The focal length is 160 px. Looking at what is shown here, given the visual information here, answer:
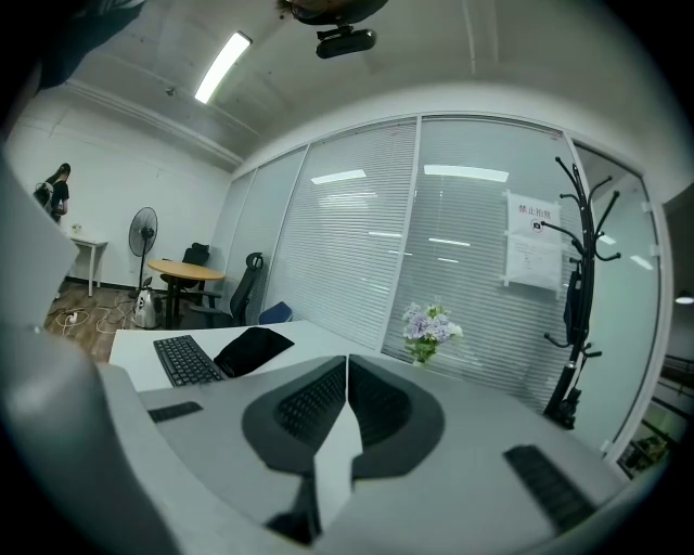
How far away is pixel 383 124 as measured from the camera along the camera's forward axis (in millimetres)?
984

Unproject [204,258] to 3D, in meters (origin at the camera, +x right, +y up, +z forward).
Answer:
(-2.391, 0.269, 2.229)

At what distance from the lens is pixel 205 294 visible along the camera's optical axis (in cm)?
126.7

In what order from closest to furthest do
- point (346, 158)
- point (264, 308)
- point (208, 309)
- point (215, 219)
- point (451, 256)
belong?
1. point (451, 256)
2. point (208, 309)
3. point (346, 158)
4. point (264, 308)
5. point (215, 219)

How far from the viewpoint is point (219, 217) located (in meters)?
2.33

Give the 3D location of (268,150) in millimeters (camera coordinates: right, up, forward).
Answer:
(-1085, 1726, 1812)

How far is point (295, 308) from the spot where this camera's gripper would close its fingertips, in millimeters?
1126

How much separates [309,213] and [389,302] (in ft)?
2.96

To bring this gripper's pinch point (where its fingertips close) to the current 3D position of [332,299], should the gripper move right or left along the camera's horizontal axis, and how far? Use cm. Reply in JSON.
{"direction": "left", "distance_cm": 8.3}

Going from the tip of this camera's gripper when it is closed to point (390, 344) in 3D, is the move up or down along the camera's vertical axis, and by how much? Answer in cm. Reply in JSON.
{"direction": "down", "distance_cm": 31.9}

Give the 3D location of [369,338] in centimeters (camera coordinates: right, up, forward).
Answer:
(12.4, -35.5, 86.2)

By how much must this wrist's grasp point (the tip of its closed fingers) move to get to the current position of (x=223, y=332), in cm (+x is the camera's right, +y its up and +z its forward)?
(-51.8, -19.4, 47.5)

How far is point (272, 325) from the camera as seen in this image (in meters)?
0.82

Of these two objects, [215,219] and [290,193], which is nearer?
[290,193]

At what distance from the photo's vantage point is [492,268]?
62.1cm

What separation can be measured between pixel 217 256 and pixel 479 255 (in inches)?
117.09

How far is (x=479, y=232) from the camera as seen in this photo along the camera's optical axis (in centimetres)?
66.3

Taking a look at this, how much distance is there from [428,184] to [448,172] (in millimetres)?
140

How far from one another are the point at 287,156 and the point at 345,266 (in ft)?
5.00

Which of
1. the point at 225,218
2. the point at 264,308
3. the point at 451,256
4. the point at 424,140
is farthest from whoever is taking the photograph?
the point at 225,218

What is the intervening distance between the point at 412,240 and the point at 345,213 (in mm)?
480

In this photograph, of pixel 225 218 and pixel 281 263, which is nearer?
pixel 281 263

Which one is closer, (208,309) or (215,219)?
(208,309)

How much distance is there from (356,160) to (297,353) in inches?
50.44

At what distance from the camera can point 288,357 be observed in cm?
56.8

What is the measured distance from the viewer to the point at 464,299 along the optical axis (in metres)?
0.67

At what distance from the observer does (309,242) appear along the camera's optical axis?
1.17 m
